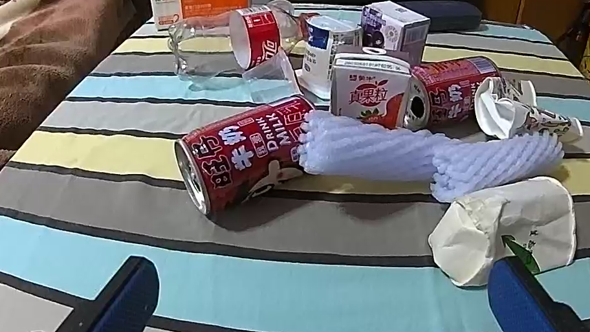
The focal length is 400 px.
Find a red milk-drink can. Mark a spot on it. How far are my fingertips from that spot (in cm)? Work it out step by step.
Where the fingertips would meet: at (320, 249), depth ≈ 13.1 cm
Red milk-drink can: at (228, 162), depth ≈ 20.6 cm
Forward = object depth − fingertip depth = 20.6 − 13.1 = 7.5 cm
Right of the fingertips ≈ -4.8 cm
Down from the fingertips ≈ -2.6 cm
Straight-line distance = √(forward² + right² + down²) = √(7.5² + (-4.8)² + (-2.6)²) = 9.3 cm
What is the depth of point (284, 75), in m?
0.36
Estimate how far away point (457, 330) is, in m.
0.17
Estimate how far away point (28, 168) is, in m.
0.25
